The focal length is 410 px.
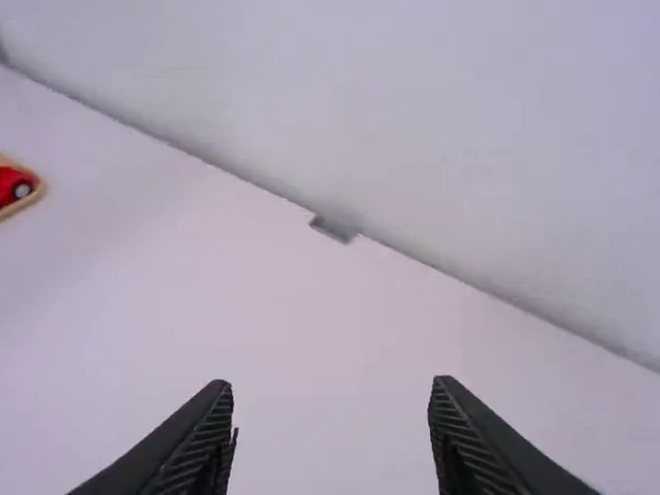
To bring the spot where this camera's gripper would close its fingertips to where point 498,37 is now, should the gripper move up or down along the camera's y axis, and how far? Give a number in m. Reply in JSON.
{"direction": "up", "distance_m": 0.239}

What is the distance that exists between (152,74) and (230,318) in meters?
0.421

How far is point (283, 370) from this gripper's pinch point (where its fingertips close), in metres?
0.344

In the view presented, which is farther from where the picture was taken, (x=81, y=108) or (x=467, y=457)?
(x=81, y=108)

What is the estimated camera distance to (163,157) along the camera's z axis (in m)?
0.641

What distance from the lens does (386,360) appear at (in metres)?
0.448

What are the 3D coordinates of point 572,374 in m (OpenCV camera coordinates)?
(0.282, 0.143, 0.469)

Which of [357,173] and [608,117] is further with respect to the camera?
[357,173]

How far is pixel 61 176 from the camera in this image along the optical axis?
57.6 centimetres

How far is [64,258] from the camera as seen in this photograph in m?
0.481

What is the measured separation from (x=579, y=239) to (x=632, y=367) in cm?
18.0

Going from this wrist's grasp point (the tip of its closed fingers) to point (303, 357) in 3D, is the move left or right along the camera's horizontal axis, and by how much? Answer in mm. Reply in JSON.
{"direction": "left", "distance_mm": 31}

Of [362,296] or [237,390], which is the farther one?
[362,296]

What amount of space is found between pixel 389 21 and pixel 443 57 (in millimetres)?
69

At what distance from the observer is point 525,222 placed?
0.477m

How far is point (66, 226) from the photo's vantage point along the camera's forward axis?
0.515m

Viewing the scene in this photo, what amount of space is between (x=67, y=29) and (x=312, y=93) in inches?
18.18

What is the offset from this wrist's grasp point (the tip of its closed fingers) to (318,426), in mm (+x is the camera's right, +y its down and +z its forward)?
(-13, 133, 294)

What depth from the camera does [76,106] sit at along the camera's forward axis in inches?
27.68

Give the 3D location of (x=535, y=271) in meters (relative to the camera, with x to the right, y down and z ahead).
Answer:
(0.259, 0.025, 0.509)

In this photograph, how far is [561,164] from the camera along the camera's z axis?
41.9 cm

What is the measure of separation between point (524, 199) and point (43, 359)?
536 millimetres

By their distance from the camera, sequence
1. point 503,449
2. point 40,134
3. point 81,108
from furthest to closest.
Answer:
point 81,108
point 40,134
point 503,449

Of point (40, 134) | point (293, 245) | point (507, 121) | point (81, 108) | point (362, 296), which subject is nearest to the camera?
point (507, 121)

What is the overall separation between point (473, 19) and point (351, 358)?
1.189 feet

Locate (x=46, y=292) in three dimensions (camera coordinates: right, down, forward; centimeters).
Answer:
(-31.8, 4.5, 44.7)

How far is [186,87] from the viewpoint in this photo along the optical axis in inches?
23.85
